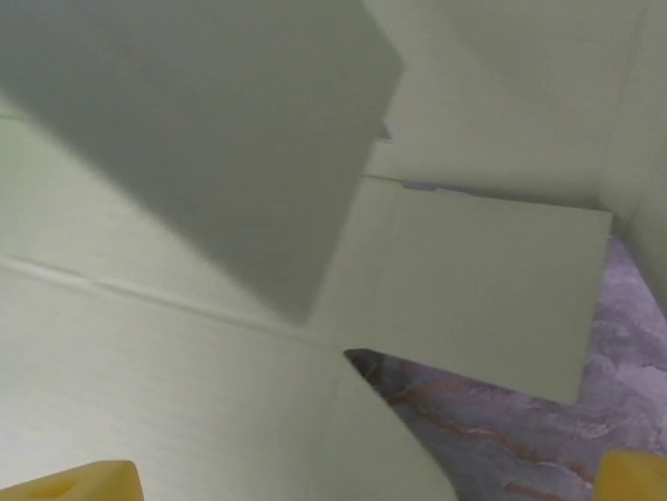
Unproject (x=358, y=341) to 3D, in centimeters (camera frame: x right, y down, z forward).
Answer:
(0.6, 2.2, 14.5)

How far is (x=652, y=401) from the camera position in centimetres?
12.8

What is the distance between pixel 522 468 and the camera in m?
0.134

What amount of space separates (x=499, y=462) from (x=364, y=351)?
0.042 metres

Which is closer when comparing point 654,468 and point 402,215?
point 654,468

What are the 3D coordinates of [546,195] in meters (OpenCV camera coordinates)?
(0.049, -0.013, 0.133)

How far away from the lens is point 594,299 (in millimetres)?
127

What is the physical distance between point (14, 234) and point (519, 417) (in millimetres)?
153

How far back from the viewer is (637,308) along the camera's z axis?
0.435 feet

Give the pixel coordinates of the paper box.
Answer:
(122, 398)

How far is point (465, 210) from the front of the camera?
14.3cm

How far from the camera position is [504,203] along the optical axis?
5.45 inches

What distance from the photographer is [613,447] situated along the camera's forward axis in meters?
0.128

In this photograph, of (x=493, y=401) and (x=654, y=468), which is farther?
(x=493, y=401)

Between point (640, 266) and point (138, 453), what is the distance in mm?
131

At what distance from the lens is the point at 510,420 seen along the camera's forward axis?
0.448ft

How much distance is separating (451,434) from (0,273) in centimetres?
13.7
